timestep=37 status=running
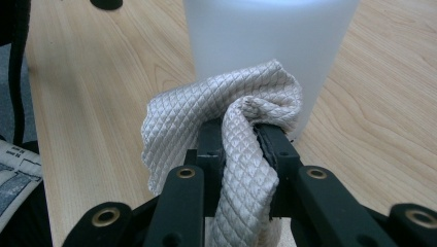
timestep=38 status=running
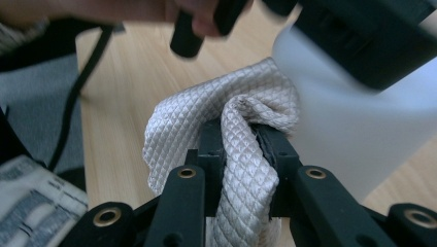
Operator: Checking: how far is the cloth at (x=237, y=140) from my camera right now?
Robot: 8.0 centimeters.
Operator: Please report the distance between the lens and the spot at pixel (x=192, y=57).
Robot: 17.4 centimeters.
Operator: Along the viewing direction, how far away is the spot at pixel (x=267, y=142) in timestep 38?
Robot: 8.4 centimeters.
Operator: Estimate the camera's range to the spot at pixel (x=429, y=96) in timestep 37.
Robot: 19.8 centimeters.
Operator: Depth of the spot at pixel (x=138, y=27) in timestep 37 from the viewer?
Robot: 29.7 centimeters.
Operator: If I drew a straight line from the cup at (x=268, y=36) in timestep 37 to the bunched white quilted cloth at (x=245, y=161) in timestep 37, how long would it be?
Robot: 5.8 centimeters.
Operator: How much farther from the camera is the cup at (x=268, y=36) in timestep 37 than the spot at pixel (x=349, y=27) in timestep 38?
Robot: 3.6 centimeters.
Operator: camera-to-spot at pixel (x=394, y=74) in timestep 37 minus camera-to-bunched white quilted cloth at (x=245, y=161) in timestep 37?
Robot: 14.2 centimeters.
